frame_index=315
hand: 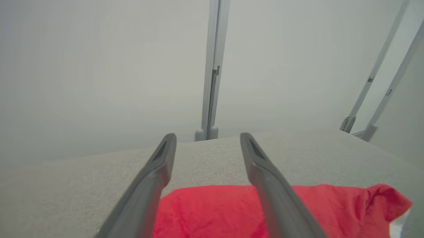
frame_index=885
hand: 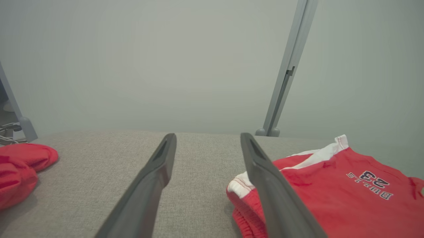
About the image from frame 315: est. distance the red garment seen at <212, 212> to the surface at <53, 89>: 57.3 cm
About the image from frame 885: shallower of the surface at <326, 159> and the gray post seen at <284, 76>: the surface at <326, 159>
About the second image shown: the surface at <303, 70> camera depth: 61.3 cm
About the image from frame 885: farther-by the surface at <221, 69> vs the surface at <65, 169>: 34.4 cm
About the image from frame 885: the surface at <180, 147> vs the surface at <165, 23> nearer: the surface at <180, 147>
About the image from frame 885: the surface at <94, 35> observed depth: 49.1 cm
